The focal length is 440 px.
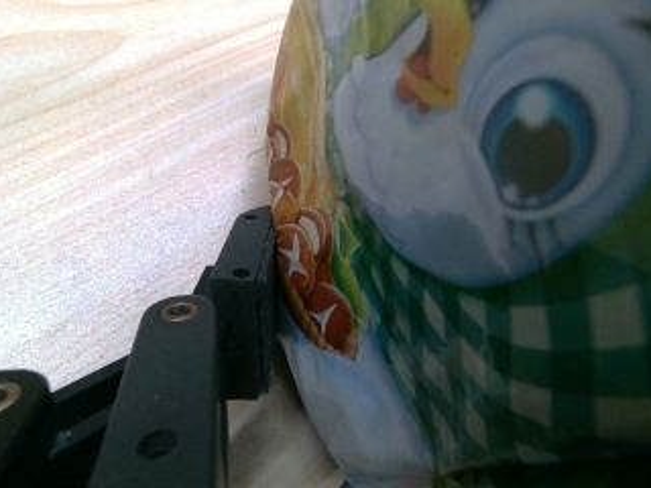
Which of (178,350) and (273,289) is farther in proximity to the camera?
(273,289)

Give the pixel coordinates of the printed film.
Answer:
[505,253]

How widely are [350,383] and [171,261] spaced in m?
0.057

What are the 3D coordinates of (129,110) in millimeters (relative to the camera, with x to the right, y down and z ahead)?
(-57, -39, 128)

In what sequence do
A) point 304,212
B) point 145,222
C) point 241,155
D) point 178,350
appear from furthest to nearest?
point 241,155 > point 145,222 > point 304,212 > point 178,350

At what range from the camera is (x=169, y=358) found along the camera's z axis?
6.3 centimetres

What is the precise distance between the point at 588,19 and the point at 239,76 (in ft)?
0.409

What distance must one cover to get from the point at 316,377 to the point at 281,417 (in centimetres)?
2.1

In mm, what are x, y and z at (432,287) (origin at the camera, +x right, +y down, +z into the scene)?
(15, 6, 61)

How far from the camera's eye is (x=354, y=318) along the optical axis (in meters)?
0.077

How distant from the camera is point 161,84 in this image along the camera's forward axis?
5.39 inches

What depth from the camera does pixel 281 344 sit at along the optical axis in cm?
10.0

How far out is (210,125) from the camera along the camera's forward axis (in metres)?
0.135

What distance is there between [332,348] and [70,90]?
10.7cm

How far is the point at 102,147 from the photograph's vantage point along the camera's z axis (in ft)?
0.392

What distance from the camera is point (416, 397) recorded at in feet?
0.219

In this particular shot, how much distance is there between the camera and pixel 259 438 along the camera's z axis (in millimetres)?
96

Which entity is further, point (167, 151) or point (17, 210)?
point (167, 151)
